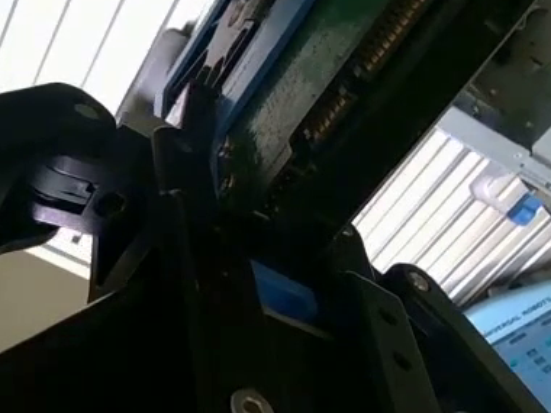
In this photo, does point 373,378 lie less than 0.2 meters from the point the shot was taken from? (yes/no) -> Yes.
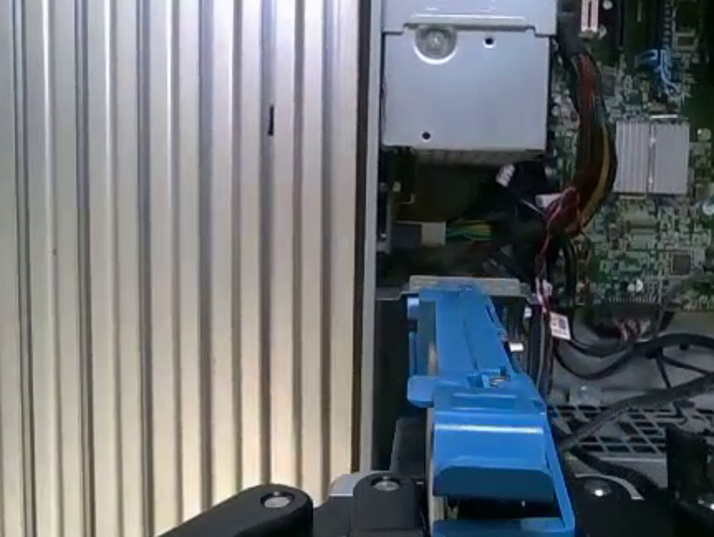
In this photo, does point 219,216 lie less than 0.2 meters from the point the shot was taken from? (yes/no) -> No.
